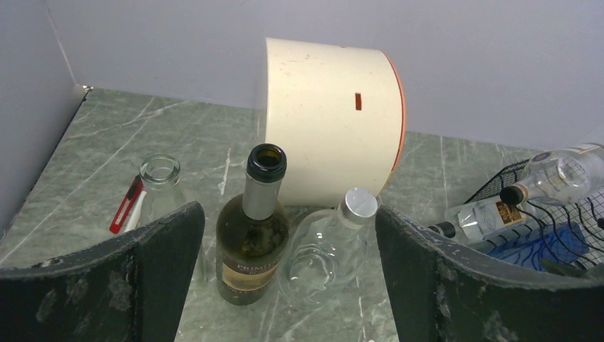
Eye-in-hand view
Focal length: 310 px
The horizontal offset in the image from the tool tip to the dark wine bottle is 38 mm to the left.
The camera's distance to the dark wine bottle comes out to 275 mm.
